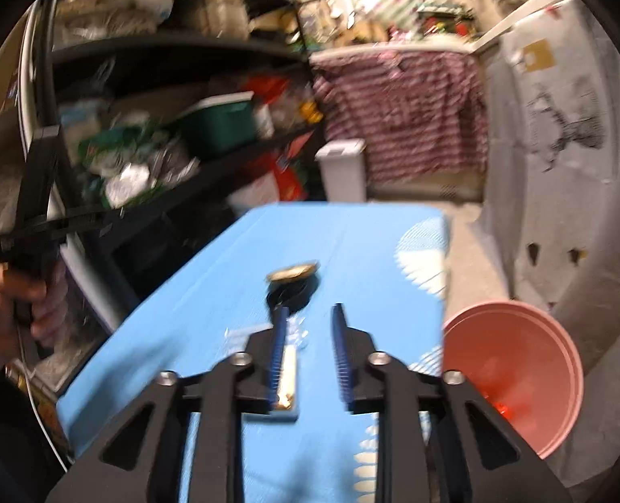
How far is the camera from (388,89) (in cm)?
93.2

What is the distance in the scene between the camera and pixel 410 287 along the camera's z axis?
1.023ft

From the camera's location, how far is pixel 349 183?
3.568 ft

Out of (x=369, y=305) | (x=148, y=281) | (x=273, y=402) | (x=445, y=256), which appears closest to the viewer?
(x=273, y=402)

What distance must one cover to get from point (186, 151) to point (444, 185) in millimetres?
1200

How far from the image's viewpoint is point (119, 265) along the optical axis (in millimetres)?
350

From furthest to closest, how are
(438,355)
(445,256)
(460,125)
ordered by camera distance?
1. (460,125)
2. (445,256)
3. (438,355)

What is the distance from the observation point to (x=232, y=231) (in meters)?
0.565

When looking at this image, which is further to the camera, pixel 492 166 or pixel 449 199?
pixel 449 199

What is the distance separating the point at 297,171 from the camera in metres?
1.168

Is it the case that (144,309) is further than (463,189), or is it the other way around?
(463,189)

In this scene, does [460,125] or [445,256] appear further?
[460,125]

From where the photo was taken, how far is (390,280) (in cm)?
33.3

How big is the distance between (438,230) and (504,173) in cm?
55.9

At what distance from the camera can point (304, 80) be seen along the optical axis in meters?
1.032

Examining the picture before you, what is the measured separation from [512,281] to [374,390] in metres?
0.770

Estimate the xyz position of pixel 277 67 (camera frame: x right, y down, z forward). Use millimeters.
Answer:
(-163, -955, 1012)

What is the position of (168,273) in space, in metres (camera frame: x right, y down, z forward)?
(-0.384, 0.060, 0.591)

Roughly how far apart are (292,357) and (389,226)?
1.045 ft

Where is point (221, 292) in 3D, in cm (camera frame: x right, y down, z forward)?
(-14.3, 6.6, 37.9)

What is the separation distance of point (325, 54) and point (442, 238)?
1.093m

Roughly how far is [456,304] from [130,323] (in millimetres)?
818

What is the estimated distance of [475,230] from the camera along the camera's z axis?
0.907 m
